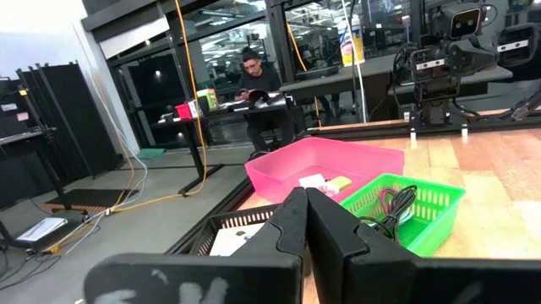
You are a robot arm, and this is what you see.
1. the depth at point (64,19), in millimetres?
3496 millimetres
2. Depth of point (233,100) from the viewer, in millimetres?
2513 millimetres
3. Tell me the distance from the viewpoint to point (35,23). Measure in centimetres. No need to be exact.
326 centimetres
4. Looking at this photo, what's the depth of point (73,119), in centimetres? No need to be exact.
360 centimetres
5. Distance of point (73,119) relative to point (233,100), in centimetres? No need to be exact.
254 centimetres
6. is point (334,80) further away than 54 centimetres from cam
yes
